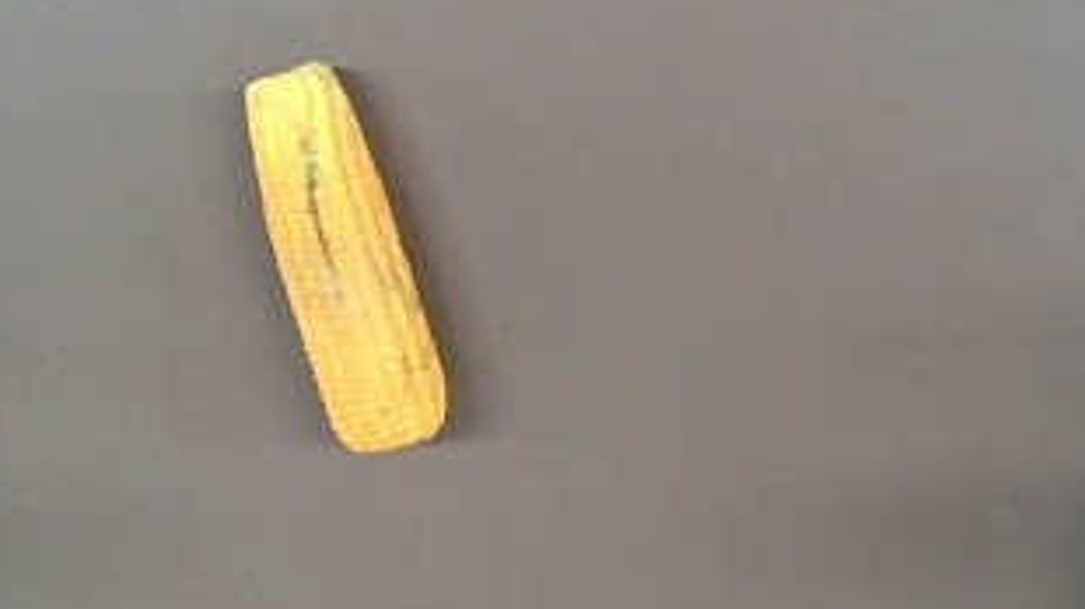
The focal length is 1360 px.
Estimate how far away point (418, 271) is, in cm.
56.1
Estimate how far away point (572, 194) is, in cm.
55.5
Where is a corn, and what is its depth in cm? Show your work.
Position in the image: (341, 260)
Opposite edges: (282, 76), (402, 445)
Apparent size = sqrt((402 - 282)^2 + (445 - 76)^2) = 388 px
Real size: about 14.9 cm
Distance = focal length * real size / apparent size = 1360 * 14.9 / 388 = 52.2 cm
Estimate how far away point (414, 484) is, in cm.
57.7
